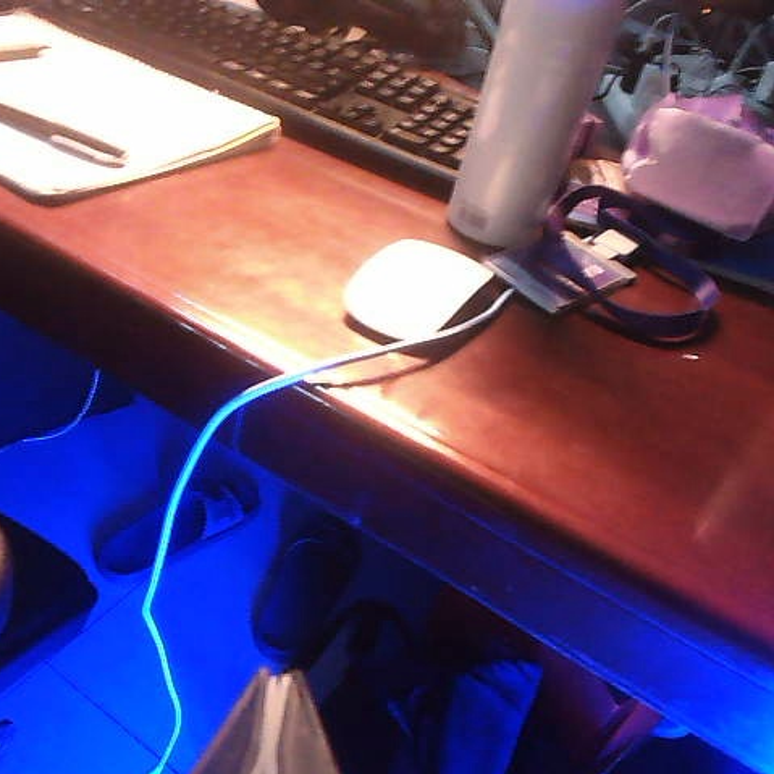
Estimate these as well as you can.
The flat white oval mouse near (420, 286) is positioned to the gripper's right.
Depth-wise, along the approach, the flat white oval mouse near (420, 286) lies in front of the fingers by 318 millimetres.
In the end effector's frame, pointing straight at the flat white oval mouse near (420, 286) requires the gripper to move down.
